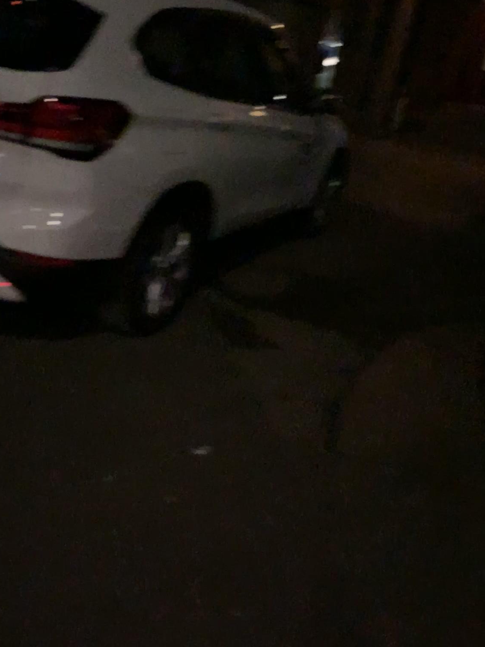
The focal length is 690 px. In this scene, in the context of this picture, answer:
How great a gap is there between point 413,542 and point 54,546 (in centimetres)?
111

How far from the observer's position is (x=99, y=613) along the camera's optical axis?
1.69 meters

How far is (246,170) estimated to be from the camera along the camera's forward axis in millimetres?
3405

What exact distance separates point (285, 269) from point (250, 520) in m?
2.50

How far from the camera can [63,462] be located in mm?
2186

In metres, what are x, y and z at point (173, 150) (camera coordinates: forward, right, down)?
(2.76, -0.28, -0.70)

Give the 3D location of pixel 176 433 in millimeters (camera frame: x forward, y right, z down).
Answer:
(2491, -240, 397)

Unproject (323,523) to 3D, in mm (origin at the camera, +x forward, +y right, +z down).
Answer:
(2214, 258, 634)

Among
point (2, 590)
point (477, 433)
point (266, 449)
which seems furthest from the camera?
point (477, 433)

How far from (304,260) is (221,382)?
6.50 ft

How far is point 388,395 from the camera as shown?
123 inches

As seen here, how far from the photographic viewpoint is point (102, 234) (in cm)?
255

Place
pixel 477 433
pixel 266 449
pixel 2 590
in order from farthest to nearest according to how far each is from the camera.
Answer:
pixel 477 433 > pixel 266 449 > pixel 2 590

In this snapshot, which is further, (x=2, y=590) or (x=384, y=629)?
(x=384, y=629)

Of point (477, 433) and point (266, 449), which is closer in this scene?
point (266, 449)

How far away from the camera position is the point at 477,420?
10.1 feet

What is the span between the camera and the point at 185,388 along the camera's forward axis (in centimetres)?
281

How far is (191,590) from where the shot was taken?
1824 millimetres

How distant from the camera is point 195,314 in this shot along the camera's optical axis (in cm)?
353

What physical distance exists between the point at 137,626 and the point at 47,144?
1629 mm

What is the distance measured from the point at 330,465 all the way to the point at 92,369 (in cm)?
101

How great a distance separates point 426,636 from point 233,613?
528 mm
